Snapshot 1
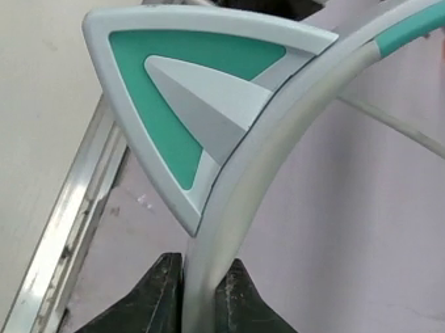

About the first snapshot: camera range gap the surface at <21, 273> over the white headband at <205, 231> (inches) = 10.6
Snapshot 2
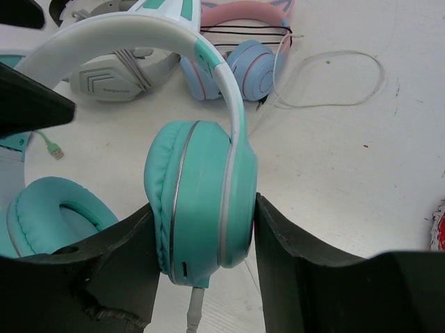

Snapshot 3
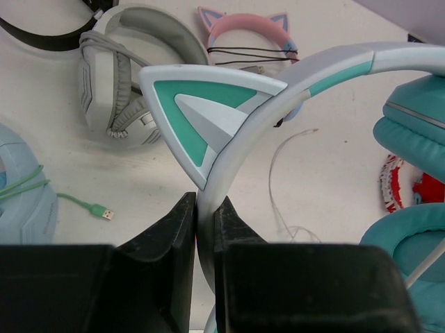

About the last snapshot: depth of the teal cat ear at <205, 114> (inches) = 4.2
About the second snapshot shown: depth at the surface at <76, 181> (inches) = 16.5
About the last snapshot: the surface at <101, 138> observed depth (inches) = 15.3
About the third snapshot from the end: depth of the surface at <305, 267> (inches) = 21.1
